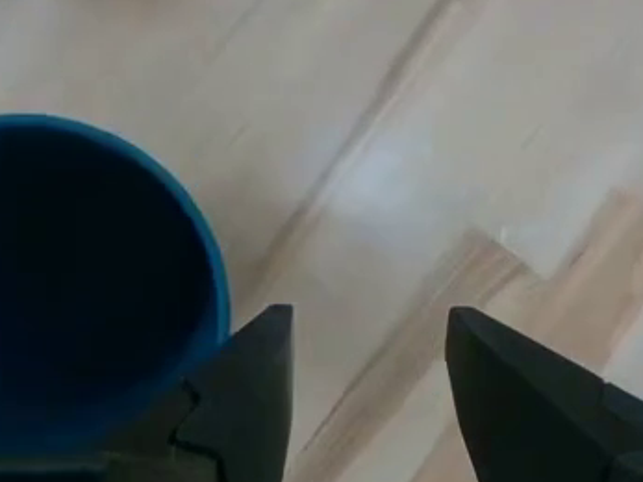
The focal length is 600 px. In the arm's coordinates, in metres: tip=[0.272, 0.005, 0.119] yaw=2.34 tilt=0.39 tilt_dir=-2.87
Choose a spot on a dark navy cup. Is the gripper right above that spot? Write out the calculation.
Dark navy cup: pixel (73, 277)
Where the gripper would land: (286, 276)
Gap right in the picture ≈ -0.075 m
Gap up in the picture ≈ 0.002 m
Picture right, in the arm's axes = (cos(yaw), sin(yaw)) = (cos(2.34), sin(2.34)) = (-0.696, 0.718)
Picture up, in the arm's axes = (-sin(yaw), cos(yaw)) = (-0.718, -0.696)
Move = gap right × picture right + gap up × picture up = -0.075 × (-0.696, 0.718) + 0.002 × (-0.718, -0.696) = (0.051, -0.055) m
Target = tip + move = (0.272, 0.005) + (0.051, -0.055) = (0.323, -0.050) m
Distance to move = √(0.051² + (-0.055)²) = 0.075 m
Lined up (within 0.02 m)? 0.075 ≥ 0.02, so no
